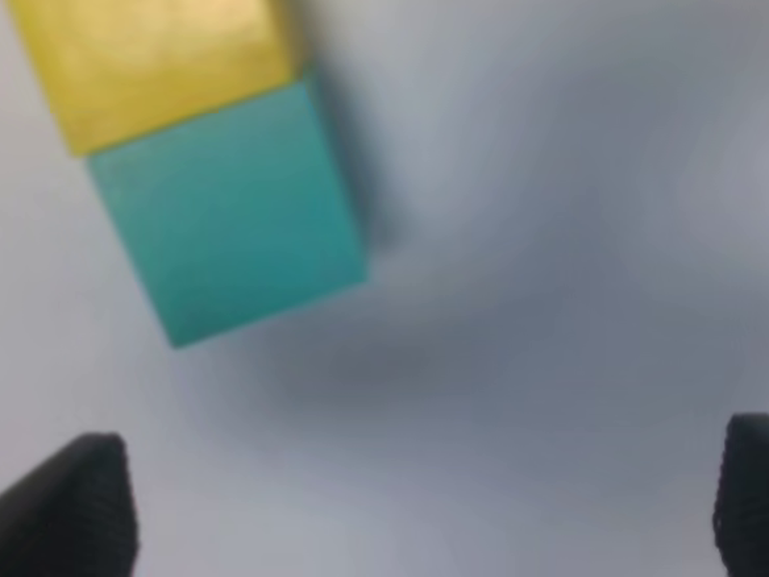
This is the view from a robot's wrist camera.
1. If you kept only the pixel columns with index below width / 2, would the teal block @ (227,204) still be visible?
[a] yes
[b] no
[a]
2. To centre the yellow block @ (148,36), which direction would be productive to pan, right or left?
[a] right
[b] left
[b]
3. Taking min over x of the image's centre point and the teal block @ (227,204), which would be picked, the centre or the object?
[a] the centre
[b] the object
[b]
